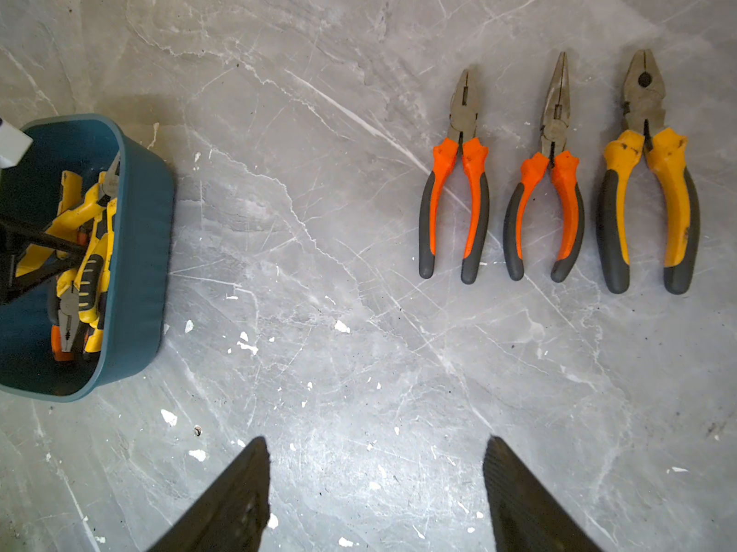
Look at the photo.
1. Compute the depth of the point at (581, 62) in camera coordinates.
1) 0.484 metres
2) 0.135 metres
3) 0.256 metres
3
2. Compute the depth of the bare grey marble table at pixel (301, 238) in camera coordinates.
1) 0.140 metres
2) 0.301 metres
2
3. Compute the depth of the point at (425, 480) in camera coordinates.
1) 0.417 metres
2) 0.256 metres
2
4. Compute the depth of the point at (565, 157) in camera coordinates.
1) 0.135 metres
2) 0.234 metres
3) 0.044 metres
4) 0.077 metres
2
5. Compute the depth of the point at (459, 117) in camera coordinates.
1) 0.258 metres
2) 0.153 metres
1
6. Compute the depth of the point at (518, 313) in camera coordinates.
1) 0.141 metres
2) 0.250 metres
2
